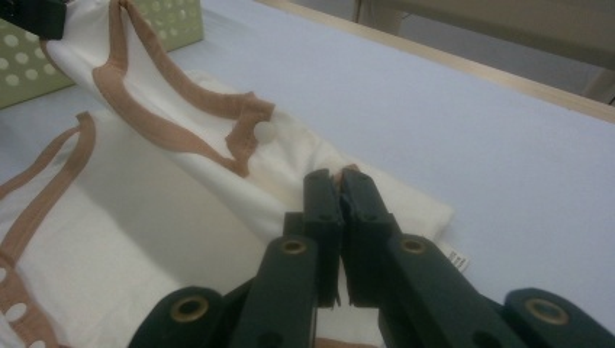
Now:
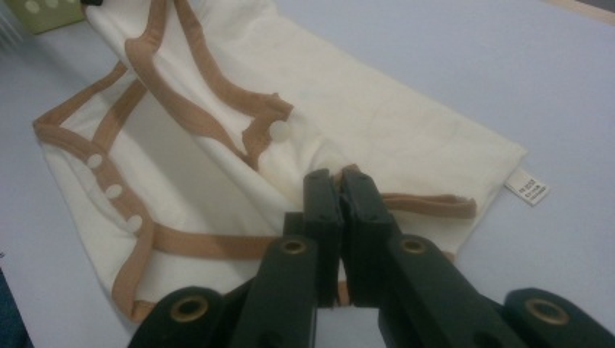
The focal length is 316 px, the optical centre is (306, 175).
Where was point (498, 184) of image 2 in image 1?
hidden
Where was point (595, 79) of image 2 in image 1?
[501, 143]
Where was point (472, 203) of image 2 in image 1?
hidden
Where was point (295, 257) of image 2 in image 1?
on the gripper
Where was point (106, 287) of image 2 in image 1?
out of view
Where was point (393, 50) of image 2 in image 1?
[324, 124]
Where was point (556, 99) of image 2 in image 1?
[470, 165]
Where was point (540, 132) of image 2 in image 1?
[458, 200]
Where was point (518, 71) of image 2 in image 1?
[437, 139]
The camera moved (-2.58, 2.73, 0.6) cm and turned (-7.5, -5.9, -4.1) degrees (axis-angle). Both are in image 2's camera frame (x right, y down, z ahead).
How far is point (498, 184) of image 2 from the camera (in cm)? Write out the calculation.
Match in image 1: hidden, so can't triangulate
Depth by eye ~ 18.8 cm
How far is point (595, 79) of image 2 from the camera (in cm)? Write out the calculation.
Match in image 1: (501, 143)
Lens distortion: small
With the camera's turn undone = (501, 143) rotated by (7.5, 5.9, 4.1) degrees = (557, 113)
Parallax in x = 557 - 595 = -38 px
Pixels from centre = 557 - 306 = 251 px
Depth = (focal length * move right - pixels from centre * move ahead) / parallax = (316 * (-2.58) - 251 * 0.6) / (-38) = (-815.28 - 150.6) / (-38) = -965.88 / (-38) = 25.4 cm
